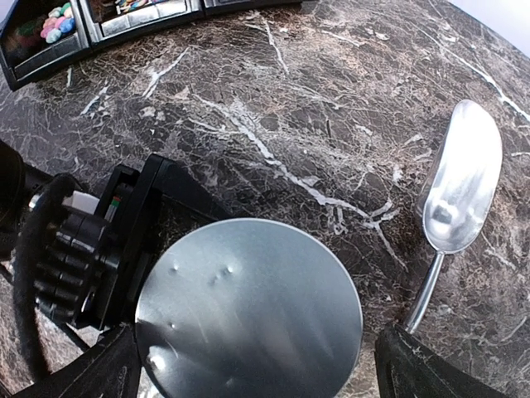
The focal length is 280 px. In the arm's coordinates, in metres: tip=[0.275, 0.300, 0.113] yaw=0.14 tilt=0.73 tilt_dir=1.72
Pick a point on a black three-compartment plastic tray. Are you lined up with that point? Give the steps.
Black three-compartment plastic tray: at (26, 64)
Going straight down, the gripper lands at: (258, 343)
Offset right in the picture ≈ -0.257 m
Offset up in the picture ≈ 0.229 m
Picture right, in the arm's axes = (cos(yaw), sin(yaw)) = (cos(0.14), sin(0.14)) = (0.990, 0.140)
Picture up, in the arm's axes = (-sin(yaw), cos(yaw)) = (-0.140, 0.990)
Move = offset right * picture right + offset up * picture up = -0.257 * (0.990, 0.140) + 0.229 * (-0.140, 0.990) = (-0.286, 0.191) m
New position = tip + move = (0.275, 0.300) + (-0.286, 0.191) = (-0.011, 0.491) m
Length of the move = sqrt((-0.286)^2 + 0.191^2) = 0.344 m
Lined up (within 0.02 m)? 0.344 >= 0.02, so no
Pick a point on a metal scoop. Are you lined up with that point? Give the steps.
Metal scoop: at (455, 198)
Going straight down, the gripper lands at: (258, 343)
Offset right in the picture ≈ 0.146 m
Offset up in the picture ≈ 0.072 m
Picture right, in the arm's axes = (cos(yaw), sin(yaw)) = (cos(0.14), sin(0.14)) = (0.990, 0.140)
Picture up, in the arm's axes = (-sin(yaw), cos(yaw)) = (-0.140, 0.990)
Move = offset right * picture right + offset up * picture up = 0.146 * (0.990, 0.140) + 0.072 * (-0.140, 0.990) = (0.134, 0.092) m
New position = tip + move = (0.275, 0.300) + (0.134, 0.092) = (0.409, 0.392) m
Length of the move = sqrt(0.134^2 + 0.092^2) = 0.163 m
Lined up (within 0.02 m)? 0.163 >= 0.02, so no
